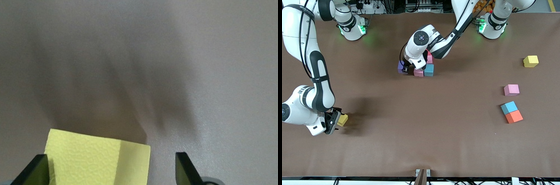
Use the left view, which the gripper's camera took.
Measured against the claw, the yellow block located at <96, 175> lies left.
